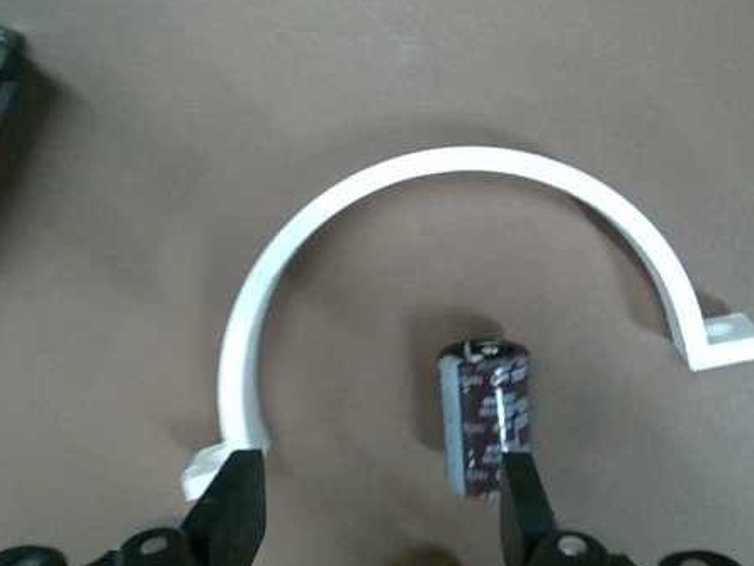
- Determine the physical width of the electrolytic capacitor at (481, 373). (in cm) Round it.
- 3 cm
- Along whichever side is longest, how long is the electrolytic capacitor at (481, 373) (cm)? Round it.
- 5 cm
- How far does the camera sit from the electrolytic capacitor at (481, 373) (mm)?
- 212 mm
